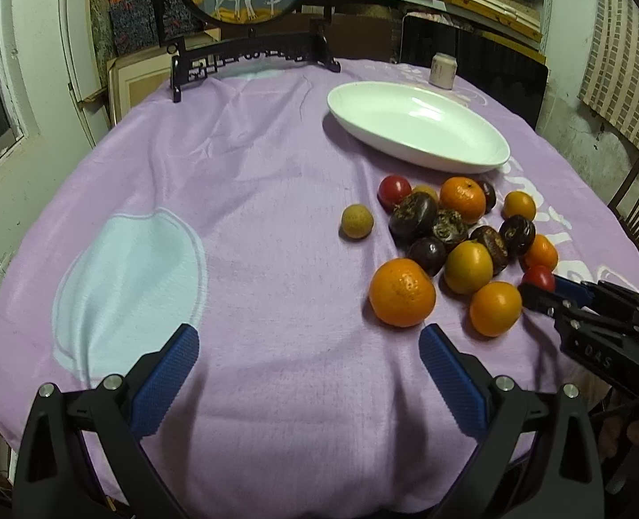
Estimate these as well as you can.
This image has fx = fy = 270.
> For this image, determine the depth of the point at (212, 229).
7.6 inches.
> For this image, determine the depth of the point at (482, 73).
57.3 inches.
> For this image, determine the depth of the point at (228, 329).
6.0 inches.
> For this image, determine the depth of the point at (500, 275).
7.4 inches.
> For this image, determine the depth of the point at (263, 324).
6.1 inches.
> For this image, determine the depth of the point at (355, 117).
13.0 inches.
